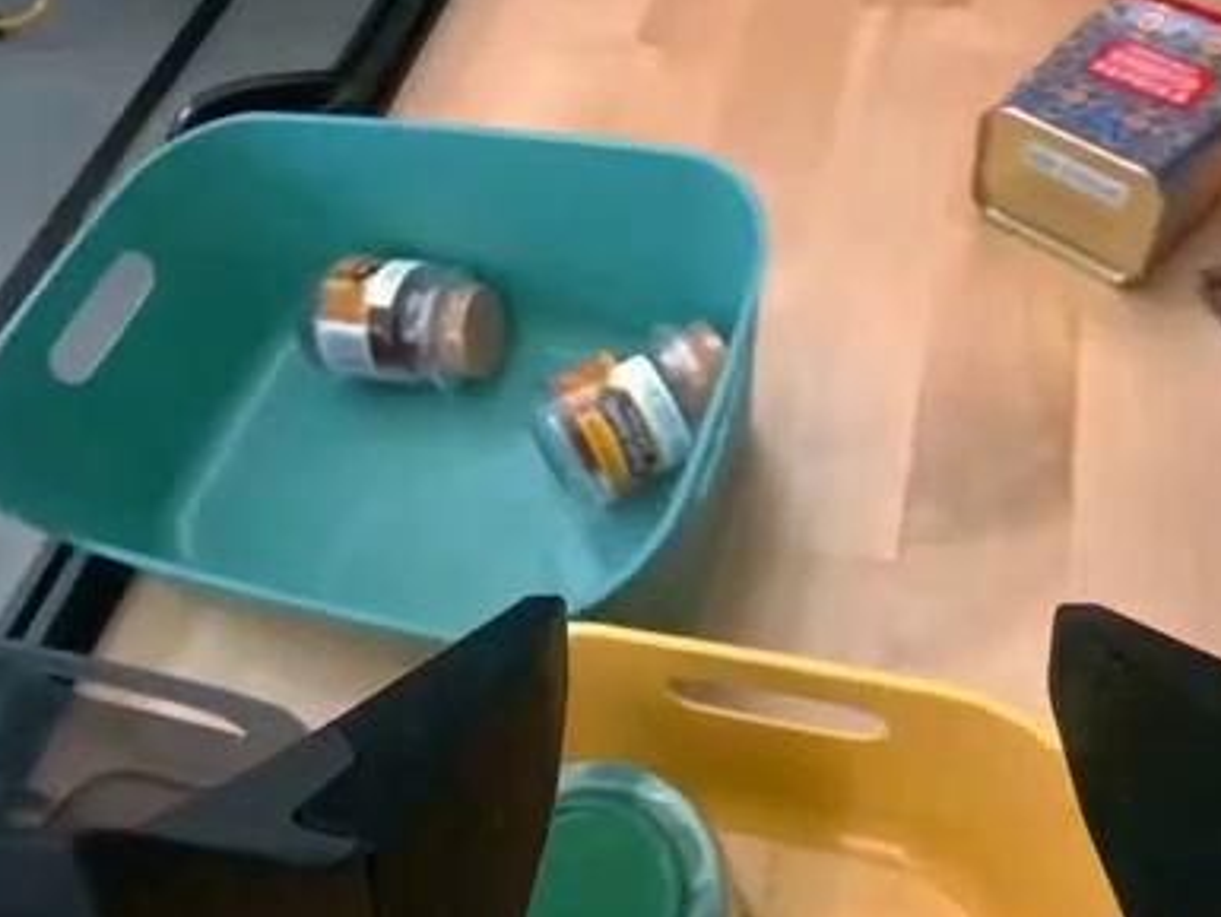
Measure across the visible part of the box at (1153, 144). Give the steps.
Physical size: about 7.1 cm
Edges: (1054, 50), (1213, 201)
Size in the image = sqrt((1213 - 1054)^2 + (201 - 50)^2) = 219 px
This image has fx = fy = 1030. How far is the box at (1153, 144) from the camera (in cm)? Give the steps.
Distance = focal length * physical size / size in the image = 1030 * 7.1 / 219 = 33.4 cm
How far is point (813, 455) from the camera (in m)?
0.328
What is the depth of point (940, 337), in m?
0.343
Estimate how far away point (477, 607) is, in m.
0.313
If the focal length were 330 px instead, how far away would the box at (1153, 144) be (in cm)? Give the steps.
Distance = focal length * physical size / size in the image = 330 * 7.1 / 219 = 10.7 cm
